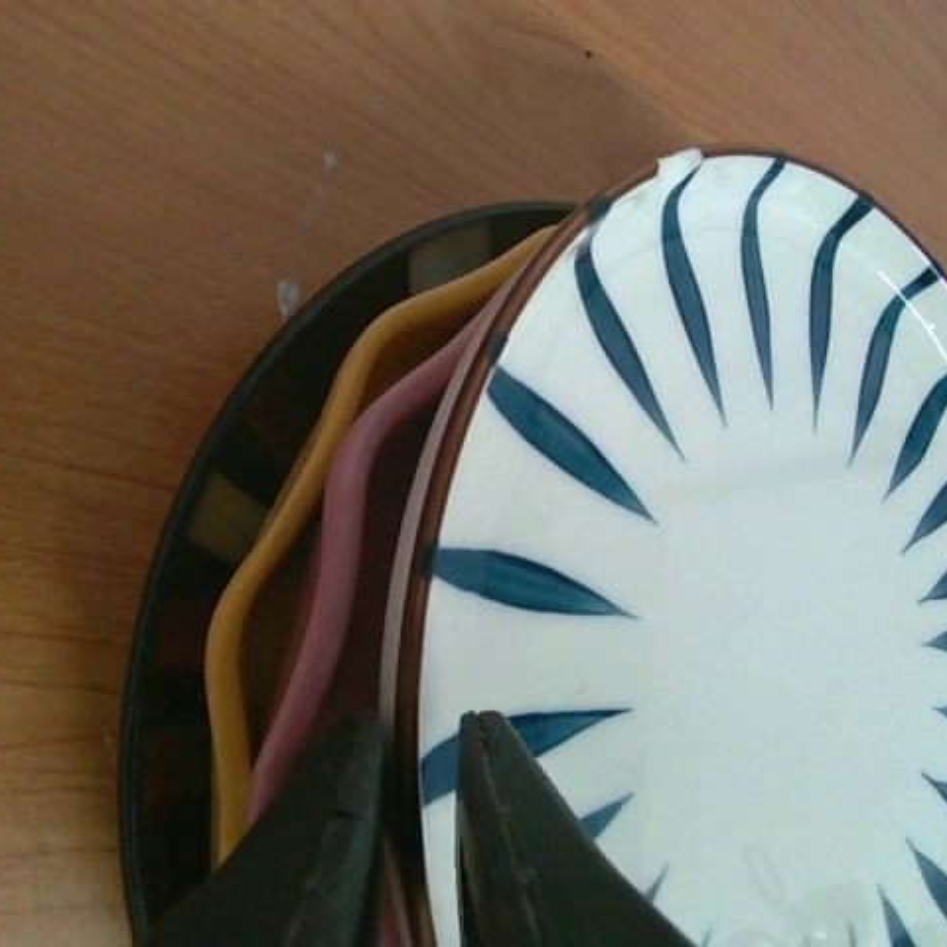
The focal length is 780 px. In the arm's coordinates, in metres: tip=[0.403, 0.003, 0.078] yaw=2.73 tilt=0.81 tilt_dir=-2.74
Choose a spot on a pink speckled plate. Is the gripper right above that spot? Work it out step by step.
Pink speckled plate: at (344, 594)
Spot straight below the gripper: (217, 691)
Offset right in the picture ≈ -0.002 m
Offset up in the picture ≈ 0.020 m
Picture right, in the arm's axes = (cos(yaw), sin(yaw)) = (cos(2.73), sin(2.73)) = (-0.916, 0.400)
Picture up, in the arm's axes = (-sin(yaw), cos(yaw)) = (-0.400, -0.916)
Move = offset right × picture right + offset up × picture up = -0.002 × (-0.916, 0.400) + 0.020 × (-0.400, -0.916) = (-0.006, -0.019) m
Goal = tip + move = (0.403, 0.003) + (-0.006, -0.019) = (0.397, -0.016) m
Length of the move = √((-0.006)² + (-0.019)²) = 0.01992 m
Lined up (within 0.02 m)? 0.01992 < 0.02, so yes
